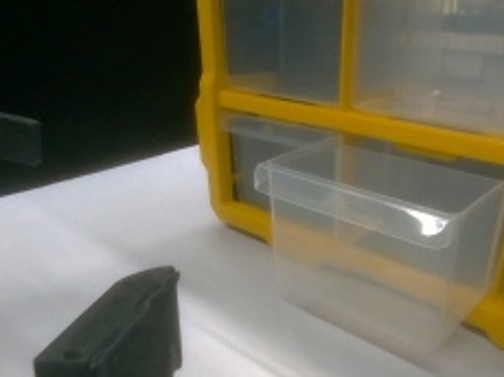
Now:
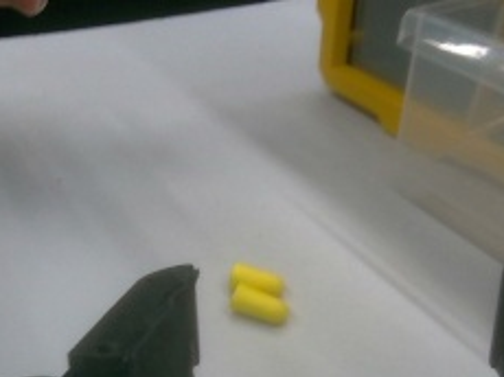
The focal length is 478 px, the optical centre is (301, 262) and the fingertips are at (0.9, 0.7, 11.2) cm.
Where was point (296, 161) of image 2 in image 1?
[197, 288]
